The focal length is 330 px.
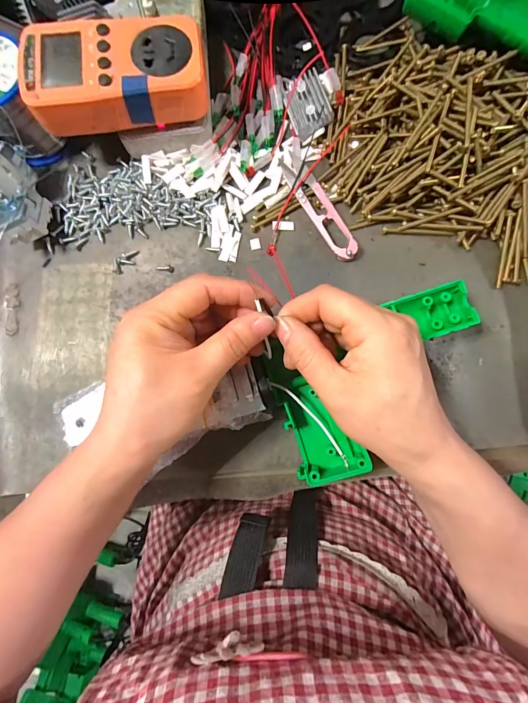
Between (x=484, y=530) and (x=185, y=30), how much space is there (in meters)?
0.366

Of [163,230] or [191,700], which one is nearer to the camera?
[191,700]

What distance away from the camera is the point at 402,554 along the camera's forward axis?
1.012ft

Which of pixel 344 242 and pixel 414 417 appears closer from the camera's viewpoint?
pixel 414 417

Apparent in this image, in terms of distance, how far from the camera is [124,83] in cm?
21.9

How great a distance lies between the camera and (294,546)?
0.902ft

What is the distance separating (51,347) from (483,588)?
34.8 cm

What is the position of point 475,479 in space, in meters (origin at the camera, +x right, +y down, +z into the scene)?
(0.112, 0.067, 0.179)

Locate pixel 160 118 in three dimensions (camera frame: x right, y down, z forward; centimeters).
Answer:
(-7.9, -17.8, 24.4)

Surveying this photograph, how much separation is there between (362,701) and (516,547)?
0.110 meters

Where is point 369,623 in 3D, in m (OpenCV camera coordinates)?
(0.072, 0.185, 0.234)

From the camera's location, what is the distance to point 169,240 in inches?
10.93

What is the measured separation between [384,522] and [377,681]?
0.211 metres

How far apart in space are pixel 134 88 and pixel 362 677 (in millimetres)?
367

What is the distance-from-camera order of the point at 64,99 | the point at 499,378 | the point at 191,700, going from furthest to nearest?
the point at 499,378 → the point at 64,99 → the point at 191,700

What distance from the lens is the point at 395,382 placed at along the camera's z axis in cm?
16.3

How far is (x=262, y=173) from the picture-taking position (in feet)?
0.915

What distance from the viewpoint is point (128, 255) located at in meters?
0.277

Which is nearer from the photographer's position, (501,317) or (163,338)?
(163,338)

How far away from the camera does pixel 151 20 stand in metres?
0.225

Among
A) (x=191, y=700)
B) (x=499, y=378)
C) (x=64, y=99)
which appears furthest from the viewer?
(x=499, y=378)

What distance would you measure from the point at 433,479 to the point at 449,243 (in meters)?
0.191

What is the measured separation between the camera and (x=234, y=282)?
180 millimetres
